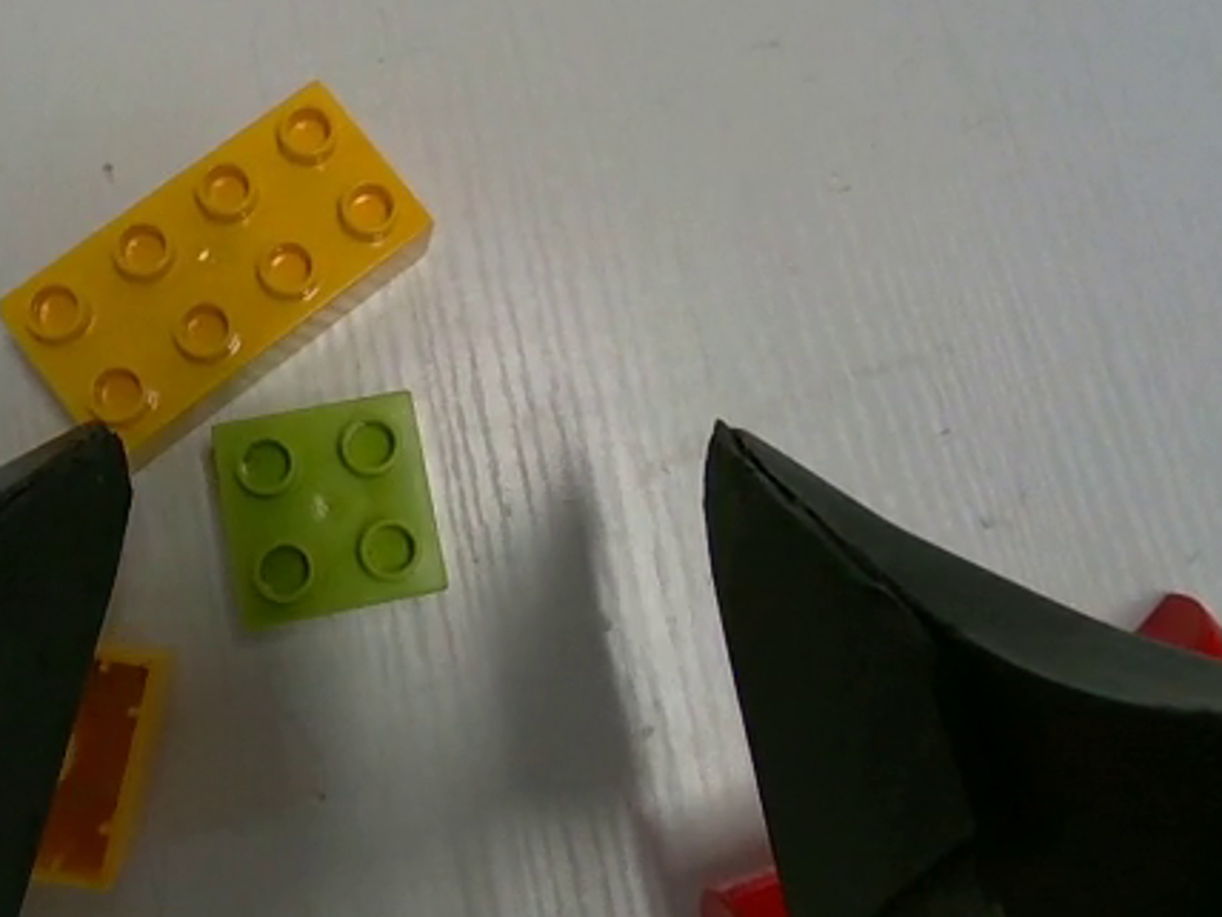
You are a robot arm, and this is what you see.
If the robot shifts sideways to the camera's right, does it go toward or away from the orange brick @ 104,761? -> Away from
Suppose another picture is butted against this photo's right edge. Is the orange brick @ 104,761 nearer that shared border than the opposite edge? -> No
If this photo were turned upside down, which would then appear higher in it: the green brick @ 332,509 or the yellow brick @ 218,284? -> The green brick
